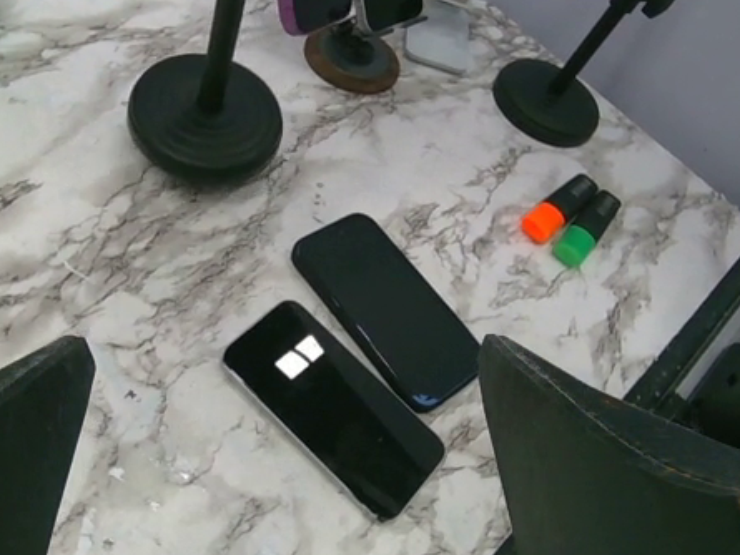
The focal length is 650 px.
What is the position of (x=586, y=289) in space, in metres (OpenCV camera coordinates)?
(0.177, 0.010, 0.553)

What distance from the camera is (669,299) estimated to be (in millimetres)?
579

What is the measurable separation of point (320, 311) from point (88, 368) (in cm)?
31.0

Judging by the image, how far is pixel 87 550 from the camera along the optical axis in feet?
1.074

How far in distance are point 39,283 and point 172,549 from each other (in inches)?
7.22

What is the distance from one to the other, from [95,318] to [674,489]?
0.382 metres

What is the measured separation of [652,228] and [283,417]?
41.2 centimetres

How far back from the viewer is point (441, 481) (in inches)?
16.43

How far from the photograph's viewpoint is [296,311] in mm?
435

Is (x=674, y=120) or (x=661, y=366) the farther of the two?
(x=674, y=120)

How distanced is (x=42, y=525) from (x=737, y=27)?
72.5cm

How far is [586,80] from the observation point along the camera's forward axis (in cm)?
76.3

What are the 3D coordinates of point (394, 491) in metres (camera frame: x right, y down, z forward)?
(0.014, 0.128, 0.394)

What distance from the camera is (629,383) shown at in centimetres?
51.3

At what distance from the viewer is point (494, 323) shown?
19.75 inches

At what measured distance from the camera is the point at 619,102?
750 mm

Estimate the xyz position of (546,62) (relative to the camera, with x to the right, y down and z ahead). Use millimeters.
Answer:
(183, -225, 694)

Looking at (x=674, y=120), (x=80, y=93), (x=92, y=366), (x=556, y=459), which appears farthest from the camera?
(x=674, y=120)

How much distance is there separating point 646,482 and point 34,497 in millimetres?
101

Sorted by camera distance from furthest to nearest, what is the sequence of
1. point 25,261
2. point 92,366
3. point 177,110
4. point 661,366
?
1. point 661,366
2. point 177,110
3. point 25,261
4. point 92,366

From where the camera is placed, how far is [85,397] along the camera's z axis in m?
0.141

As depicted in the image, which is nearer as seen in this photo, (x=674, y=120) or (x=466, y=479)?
(x=466, y=479)

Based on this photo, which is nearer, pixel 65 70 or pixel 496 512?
pixel 496 512
